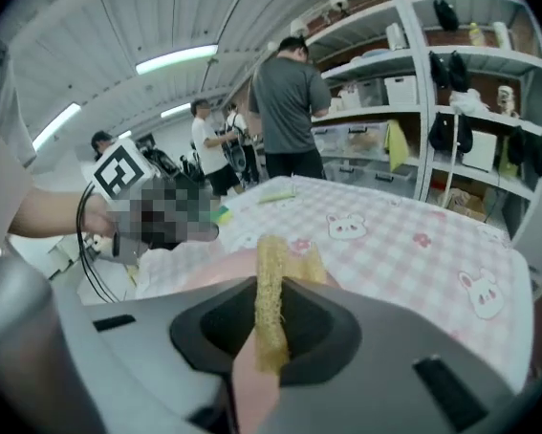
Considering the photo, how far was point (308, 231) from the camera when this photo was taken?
288 mm

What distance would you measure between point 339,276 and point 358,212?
16.5 centimetres

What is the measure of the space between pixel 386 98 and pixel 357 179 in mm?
813

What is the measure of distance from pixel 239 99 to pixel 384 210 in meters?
5.02

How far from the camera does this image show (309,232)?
28.6cm

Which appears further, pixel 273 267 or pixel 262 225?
pixel 262 225

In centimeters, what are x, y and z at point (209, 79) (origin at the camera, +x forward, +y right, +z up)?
(267.3, -163.2, 360.5)

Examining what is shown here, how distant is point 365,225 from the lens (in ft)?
0.83

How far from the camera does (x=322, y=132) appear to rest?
1.37 meters

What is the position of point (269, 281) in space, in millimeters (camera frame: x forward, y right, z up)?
(95, -1, -45)

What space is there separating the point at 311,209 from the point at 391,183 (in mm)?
1186

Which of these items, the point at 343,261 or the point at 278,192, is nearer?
the point at 343,261

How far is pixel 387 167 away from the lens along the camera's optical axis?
1.05 m

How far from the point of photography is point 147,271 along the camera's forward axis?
30.6 cm

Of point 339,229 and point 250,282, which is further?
point 339,229

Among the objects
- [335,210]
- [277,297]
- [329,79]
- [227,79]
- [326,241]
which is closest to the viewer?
[277,297]

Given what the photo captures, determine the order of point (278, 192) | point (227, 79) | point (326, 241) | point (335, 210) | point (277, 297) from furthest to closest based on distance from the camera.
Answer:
point (227, 79)
point (278, 192)
point (335, 210)
point (326, 241)
point (277, 297)

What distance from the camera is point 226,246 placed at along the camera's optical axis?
321 millimetres

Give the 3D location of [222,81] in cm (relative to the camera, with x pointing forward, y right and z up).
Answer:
(304.3, -142.9, 391.3)

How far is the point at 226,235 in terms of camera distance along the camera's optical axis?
356 millimetres

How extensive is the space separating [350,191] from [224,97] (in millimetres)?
5837

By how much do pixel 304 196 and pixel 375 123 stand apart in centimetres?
106.9

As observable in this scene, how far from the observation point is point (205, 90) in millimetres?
3245
